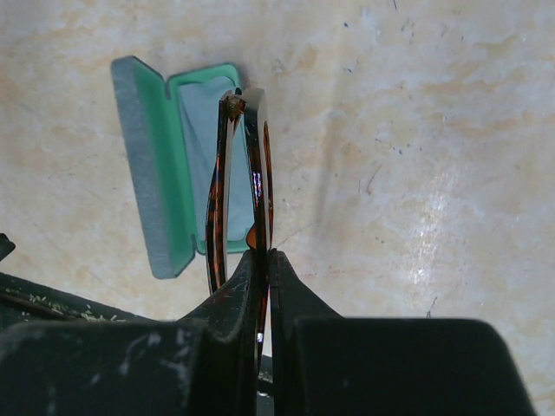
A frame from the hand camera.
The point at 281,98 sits 11.3 in from the camera.
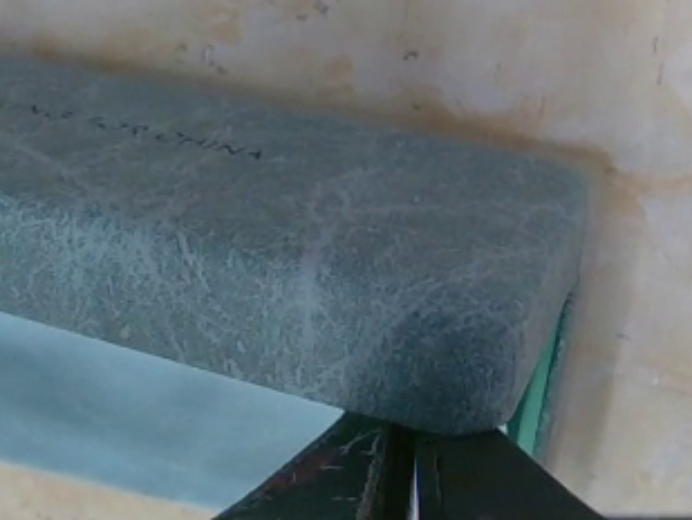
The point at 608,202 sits 6.6 in from the camera.
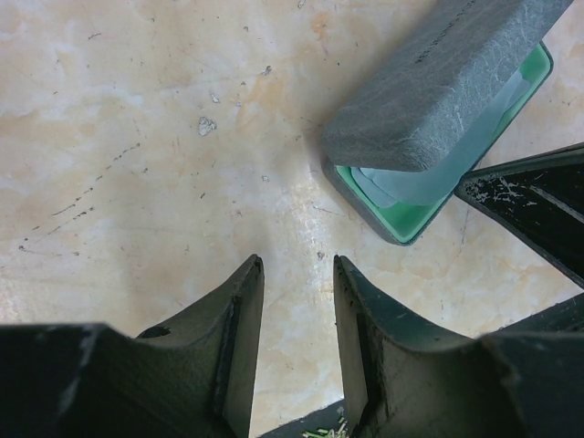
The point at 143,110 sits 6.6 in from the camera.
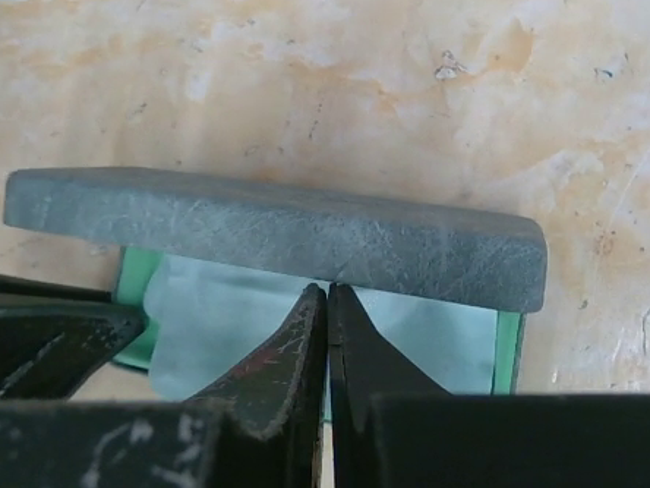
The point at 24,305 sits 7.8 in from the camera.
